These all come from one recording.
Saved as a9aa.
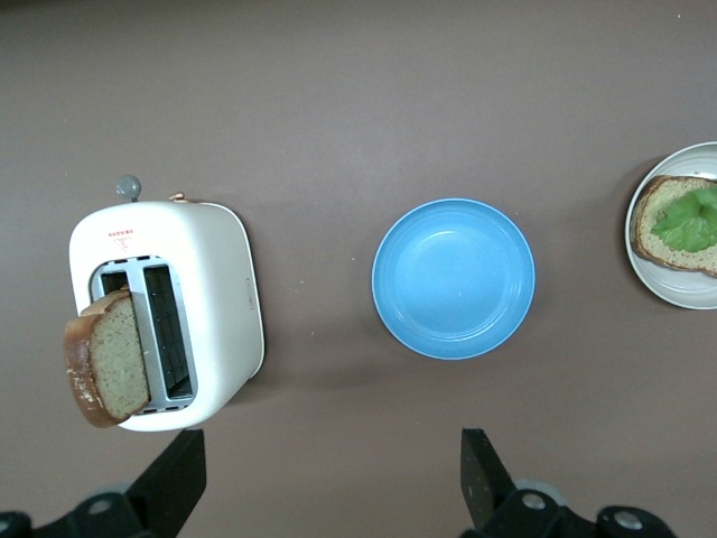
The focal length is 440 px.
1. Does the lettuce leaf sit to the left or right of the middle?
right
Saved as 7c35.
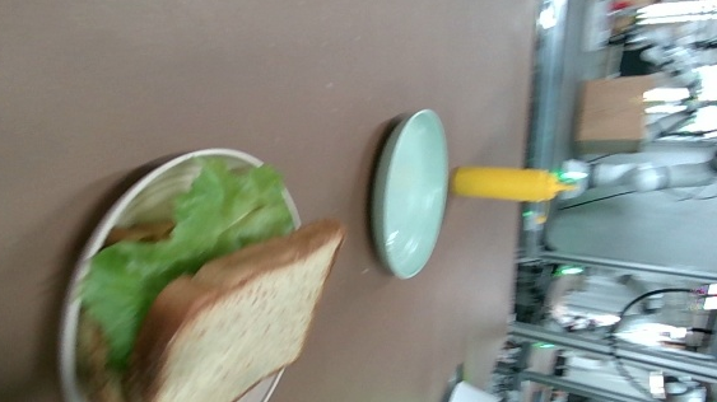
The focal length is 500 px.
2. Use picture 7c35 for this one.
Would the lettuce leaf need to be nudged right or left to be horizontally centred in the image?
right
